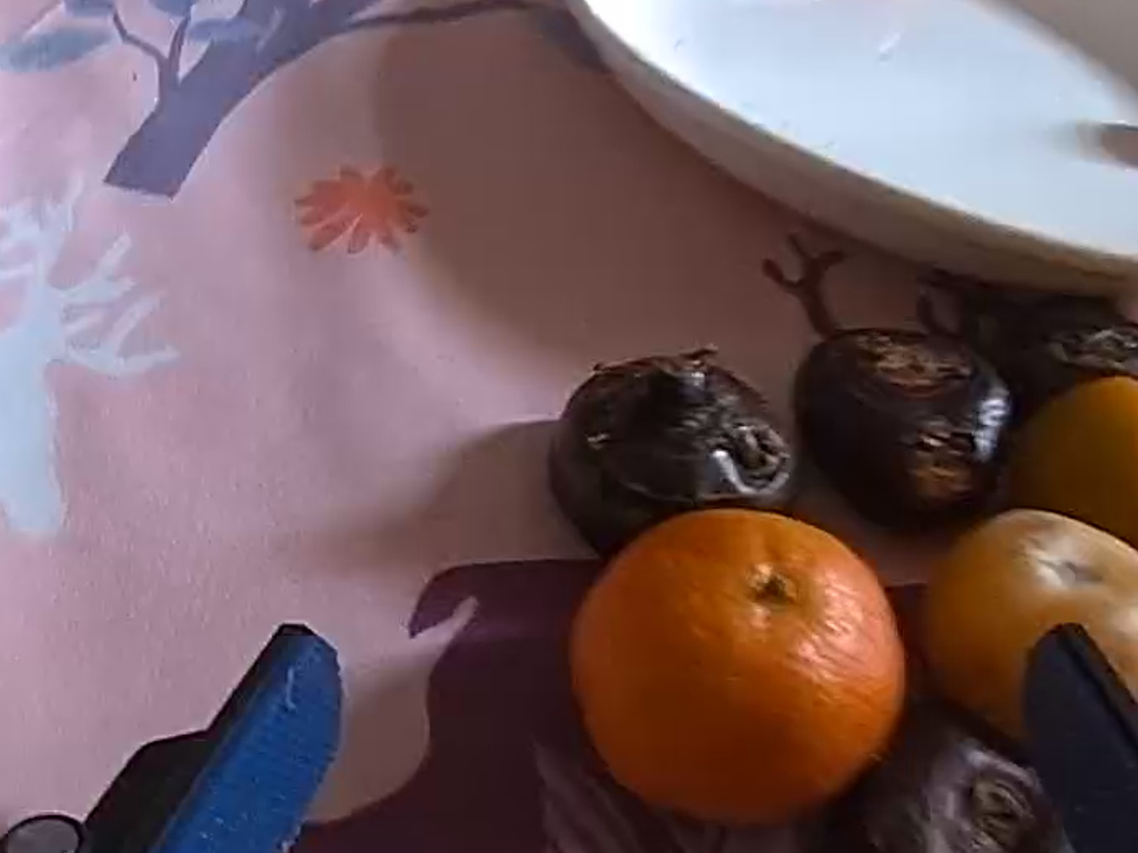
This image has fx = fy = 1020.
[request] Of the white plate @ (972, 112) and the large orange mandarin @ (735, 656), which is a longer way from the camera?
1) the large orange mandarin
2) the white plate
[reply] 2
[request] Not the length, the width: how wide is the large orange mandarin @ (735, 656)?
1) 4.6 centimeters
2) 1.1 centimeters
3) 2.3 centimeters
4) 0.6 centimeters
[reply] 1
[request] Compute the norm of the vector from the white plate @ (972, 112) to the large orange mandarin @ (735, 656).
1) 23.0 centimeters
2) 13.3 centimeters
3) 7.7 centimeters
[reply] 1
